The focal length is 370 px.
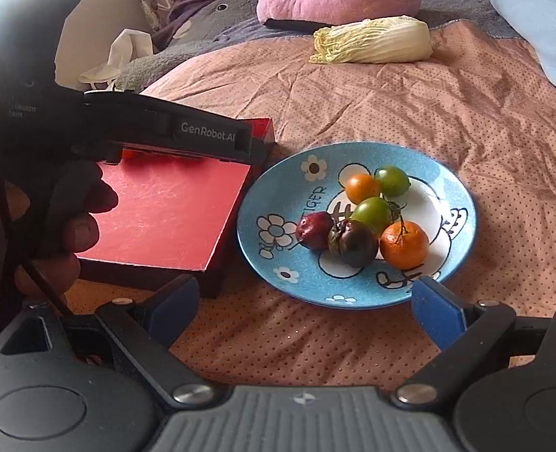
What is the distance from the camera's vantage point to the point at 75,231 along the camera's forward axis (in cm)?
16.8

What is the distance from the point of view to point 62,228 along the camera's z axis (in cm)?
16.6

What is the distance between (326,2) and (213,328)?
2.096ft

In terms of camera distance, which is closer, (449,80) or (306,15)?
(449,80)

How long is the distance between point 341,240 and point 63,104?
0.690ft

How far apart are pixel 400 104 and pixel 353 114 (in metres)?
0.06

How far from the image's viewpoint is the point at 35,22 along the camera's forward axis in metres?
0.11

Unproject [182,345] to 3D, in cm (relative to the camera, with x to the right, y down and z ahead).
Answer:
(-7.9, 9.8, 29.3)

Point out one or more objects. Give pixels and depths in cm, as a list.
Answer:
- blue plate [454, 198]: 31.3 cm

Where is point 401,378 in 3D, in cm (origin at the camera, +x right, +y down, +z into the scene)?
(7.8, 10.1, 22.4)

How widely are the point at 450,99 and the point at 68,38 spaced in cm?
150.6

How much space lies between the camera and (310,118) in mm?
485

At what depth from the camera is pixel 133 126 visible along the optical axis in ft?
0.47

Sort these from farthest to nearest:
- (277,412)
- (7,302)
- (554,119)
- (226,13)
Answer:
1. (226,13)
2. (554,119)
3. (7,302)
4. (277,412)

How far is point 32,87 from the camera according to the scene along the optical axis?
114 millimetres

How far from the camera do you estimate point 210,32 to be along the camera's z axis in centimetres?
131.6

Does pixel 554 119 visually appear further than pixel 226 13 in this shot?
No

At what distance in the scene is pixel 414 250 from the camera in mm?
274
